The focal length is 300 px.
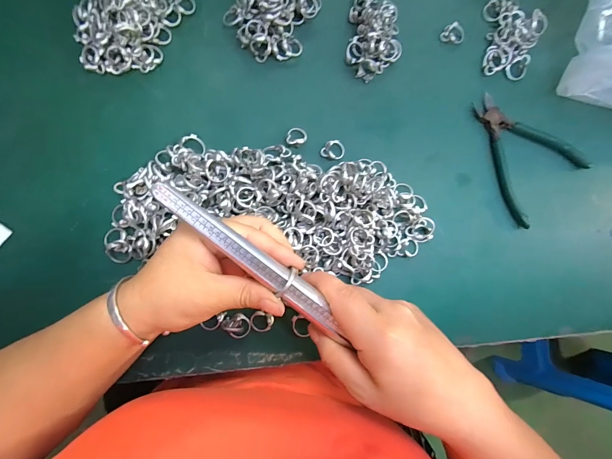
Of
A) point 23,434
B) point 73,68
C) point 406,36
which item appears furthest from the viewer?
point 406,36

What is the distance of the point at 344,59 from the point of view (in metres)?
0.323

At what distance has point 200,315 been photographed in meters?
0.193

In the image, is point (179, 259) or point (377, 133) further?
point (377, 133)

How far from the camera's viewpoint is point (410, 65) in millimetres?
331

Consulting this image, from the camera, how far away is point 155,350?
270mm

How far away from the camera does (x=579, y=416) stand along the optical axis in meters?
1.185

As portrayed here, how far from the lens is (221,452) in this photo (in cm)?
18.3

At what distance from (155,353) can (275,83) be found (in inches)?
11.42

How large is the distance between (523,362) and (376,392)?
3.624ft

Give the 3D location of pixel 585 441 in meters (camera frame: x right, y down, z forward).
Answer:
(1.119, 0.847, 1.190)

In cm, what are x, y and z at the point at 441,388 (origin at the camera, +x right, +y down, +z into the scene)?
(8.1, 9.6, 18.0)

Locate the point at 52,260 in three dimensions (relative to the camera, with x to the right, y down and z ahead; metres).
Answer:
(-0.235, 0.029, 0.276)

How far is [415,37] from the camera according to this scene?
34.2 centimetres

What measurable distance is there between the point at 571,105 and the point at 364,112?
26.8 centimetres

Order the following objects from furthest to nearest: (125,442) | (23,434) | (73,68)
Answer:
(73,68) > (23,434) > (125,442)

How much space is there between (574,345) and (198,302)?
139.2 cm

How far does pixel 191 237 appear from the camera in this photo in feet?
0.633

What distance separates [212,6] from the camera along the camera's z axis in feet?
1.012

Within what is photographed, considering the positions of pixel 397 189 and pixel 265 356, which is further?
pixel 397 189

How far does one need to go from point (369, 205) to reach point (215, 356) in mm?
207

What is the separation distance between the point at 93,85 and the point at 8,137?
0.286 ft
